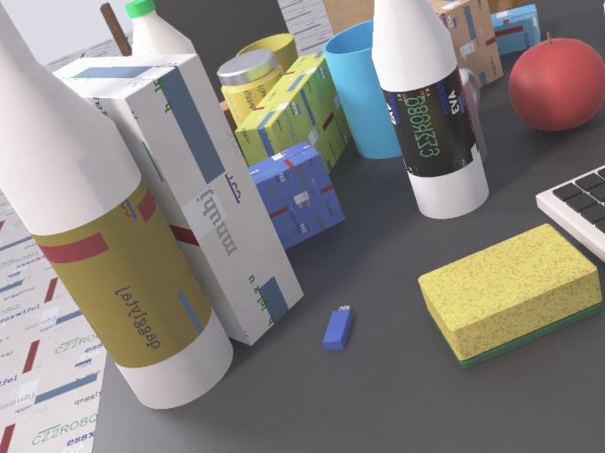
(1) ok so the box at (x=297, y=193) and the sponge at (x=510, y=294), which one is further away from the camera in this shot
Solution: The box
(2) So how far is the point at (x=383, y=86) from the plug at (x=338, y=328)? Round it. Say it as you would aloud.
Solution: Nineteen centimetres
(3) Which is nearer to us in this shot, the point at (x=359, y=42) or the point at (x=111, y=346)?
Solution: The point at (x=111, y=346)
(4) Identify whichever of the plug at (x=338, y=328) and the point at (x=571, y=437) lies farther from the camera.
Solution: The plug at (x=338, y=328)
